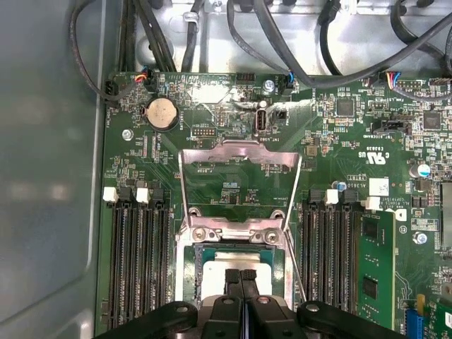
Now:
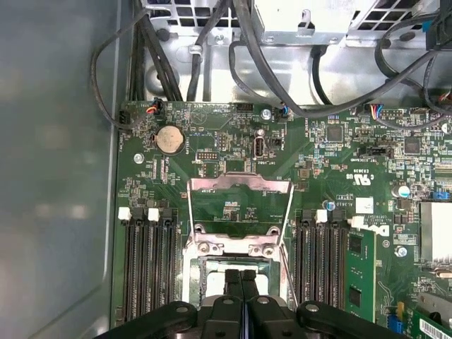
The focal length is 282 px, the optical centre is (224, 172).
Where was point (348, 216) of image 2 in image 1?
[361, 198]
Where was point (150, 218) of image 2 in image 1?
[138, 199]
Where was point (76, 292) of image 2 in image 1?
[52, 281]
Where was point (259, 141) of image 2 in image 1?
[261, 114]
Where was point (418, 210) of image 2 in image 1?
[439, 192]
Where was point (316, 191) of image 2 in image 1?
[325, 170]
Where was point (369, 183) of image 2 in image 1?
[383, 162]
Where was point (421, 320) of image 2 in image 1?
[447, 314]
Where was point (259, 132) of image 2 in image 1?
[261, 104]
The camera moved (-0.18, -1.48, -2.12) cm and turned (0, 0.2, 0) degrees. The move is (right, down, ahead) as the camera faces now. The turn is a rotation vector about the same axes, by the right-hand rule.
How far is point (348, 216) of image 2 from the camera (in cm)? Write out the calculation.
Match in image 1: (361, 198)
Lens distortion: small
Corrected for the turn = (361, 198) rotated by (0, -0.2, 0) degrees = (360, 198)
Disparity in y = 198 - 216 = -18 px
Pixels from centre = 198 - 172 = 26 px
Depth = (focal length * move down - pixels from centre * move ahead) / disparity = (282 * (-1.48) - 26 * (-2.12)) / (-18) = (-417.36 - (-55.12)) / (-18) = -362.24 / (-18) = 20.1 cm
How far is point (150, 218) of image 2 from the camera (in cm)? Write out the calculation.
Match in image 1: (138, 199)
Lens distortion: small
Corrected for the turn = (138, 199) rotated by (0, -0.2, 0) degrees = (137, 199)
Disparity in y = 199 - 218 = -19 px
Pixels from centre = 199 - 172 = 27 px
Depth = (focal length * move down - pixels from centre * move ahead) / disparity = (282 * (-1.48) - 27 * (-2.12)) / (-19) = (-417.36 - (-57.24)) / (-19) = -360.12 / (-19) = 19.0 cm
